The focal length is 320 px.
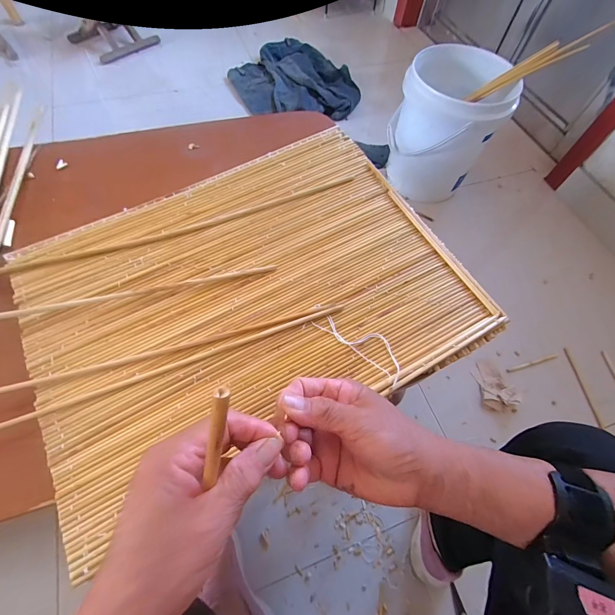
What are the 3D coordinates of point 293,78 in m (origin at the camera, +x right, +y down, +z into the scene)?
(-0.056, -0.936, 1.320)

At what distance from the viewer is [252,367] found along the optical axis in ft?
1.261

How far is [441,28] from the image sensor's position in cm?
158.5

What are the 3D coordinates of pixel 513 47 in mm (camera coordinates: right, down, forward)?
(795, -1001, 1243)

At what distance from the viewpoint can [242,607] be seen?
507mm

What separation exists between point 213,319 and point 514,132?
1476 millimetres

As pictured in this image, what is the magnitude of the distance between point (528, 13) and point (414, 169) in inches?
31.06

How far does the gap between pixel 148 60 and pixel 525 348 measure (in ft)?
6.198

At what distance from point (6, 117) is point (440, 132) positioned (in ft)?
3.090

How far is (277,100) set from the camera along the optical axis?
126.8 centimetres

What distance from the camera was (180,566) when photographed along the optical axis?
0.163 meters

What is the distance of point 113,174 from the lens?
0.549 meters

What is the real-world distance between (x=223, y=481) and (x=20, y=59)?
2.027m

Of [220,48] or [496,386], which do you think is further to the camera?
[220,48]

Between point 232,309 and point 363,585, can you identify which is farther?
point 363,585

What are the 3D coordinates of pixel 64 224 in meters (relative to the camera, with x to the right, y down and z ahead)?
(-0.384, -0.132, 0.508)

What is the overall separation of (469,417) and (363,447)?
657 millimetres

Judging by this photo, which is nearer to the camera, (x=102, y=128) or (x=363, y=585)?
(x=363, y=585)

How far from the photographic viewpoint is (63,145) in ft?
1.799

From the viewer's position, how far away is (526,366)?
0.830 m

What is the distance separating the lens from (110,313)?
411 millimetres

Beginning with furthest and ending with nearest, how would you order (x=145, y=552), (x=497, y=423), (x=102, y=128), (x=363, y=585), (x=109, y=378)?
1. (x=102, y=128)
2. (x=497, y=423)
3. (x=363, y=585)
4. (x=109, y=378)
5. (x=145, y=552)

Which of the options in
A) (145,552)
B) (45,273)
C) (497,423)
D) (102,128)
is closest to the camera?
(145,552)
